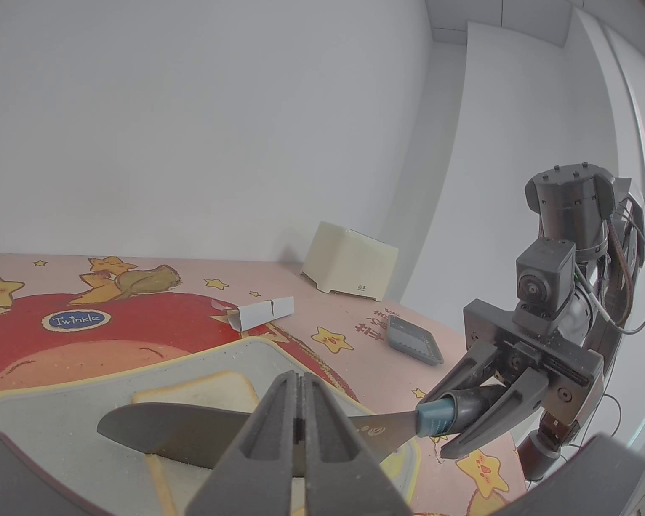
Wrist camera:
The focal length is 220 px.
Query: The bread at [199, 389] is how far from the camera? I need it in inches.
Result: Approx. 4.9 in
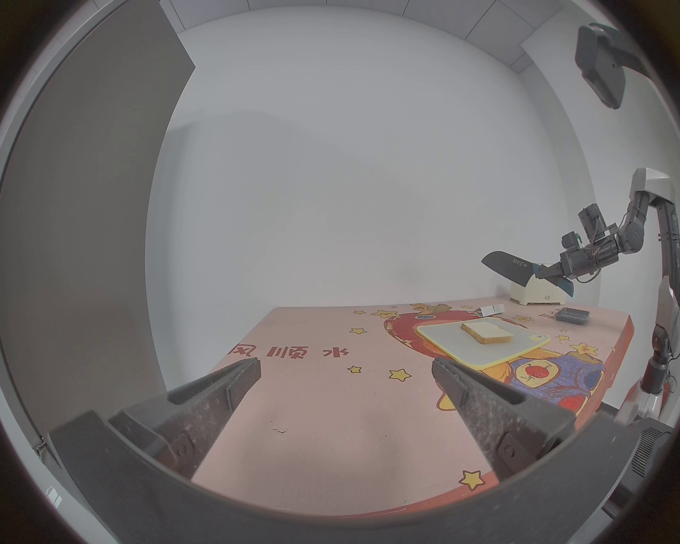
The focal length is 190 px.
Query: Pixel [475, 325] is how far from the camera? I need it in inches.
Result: Approx. 13.8 in
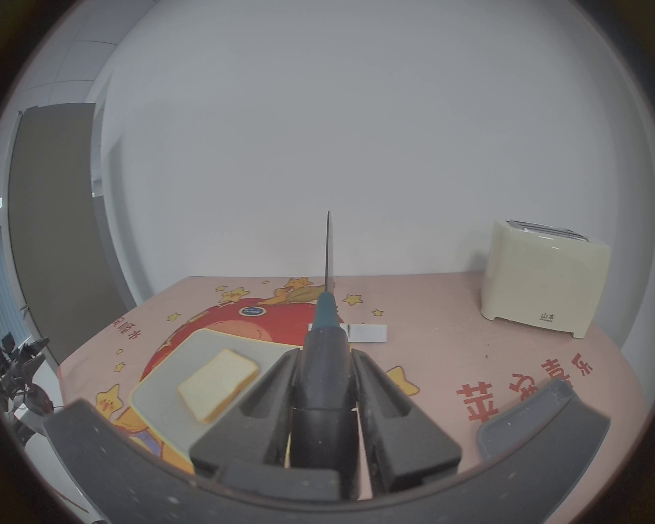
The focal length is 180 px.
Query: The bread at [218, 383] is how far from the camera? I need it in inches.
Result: Approx. 6.8 in
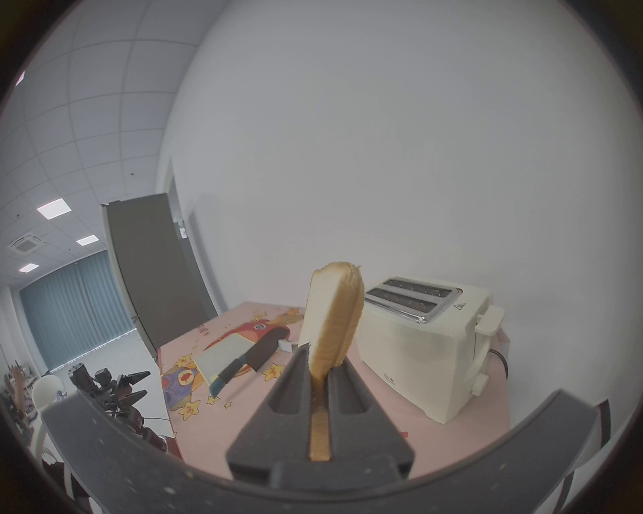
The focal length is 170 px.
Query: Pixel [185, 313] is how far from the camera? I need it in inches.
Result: Approx. 39.9 in
